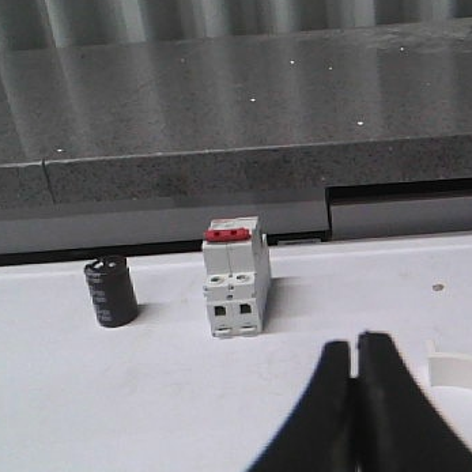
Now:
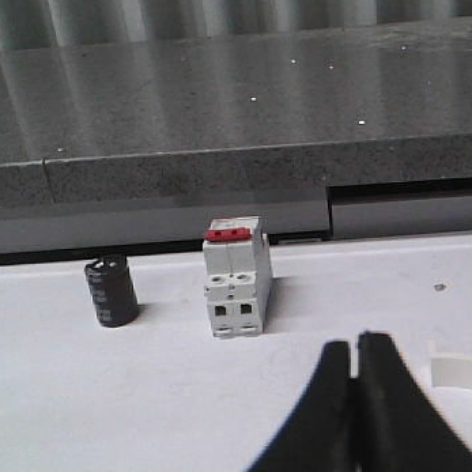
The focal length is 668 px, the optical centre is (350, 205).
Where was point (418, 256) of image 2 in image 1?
[416, 256]
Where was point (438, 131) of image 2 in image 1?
[437, 131]
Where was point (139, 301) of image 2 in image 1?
[138, 301]
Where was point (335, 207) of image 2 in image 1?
[334, 207]
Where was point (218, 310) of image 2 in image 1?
[217, 310]
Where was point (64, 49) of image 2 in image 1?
[62, 50]
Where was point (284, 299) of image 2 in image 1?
[284, 300]
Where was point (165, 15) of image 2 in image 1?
[164, 16]
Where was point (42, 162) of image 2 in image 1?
[42, 163]
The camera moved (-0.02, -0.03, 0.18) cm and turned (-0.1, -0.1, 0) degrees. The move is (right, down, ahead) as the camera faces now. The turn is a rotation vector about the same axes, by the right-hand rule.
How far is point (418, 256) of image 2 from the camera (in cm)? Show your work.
Same point in image 1: (416, 256)
Lens distortion: small
Corrected for the turn = (416, 256) rotated by (0.1, 0.1, 0) degrees = (417, 255)
Disparity in x = 417 - 418 = -1 px, too small to triangulate
Depth by eye ≈ 56.1 cm
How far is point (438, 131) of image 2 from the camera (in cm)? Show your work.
Same point in image 1: (437, 131)
Lens distortion: small
Corrected for the turn = (437, 131) rotated by (0.1, 0.1, 0) degrees = (438, 130)
Disparity in y = 130 - 131 = -1 px, too small to triangulate
Depth by eye ≈ 55.4 cm
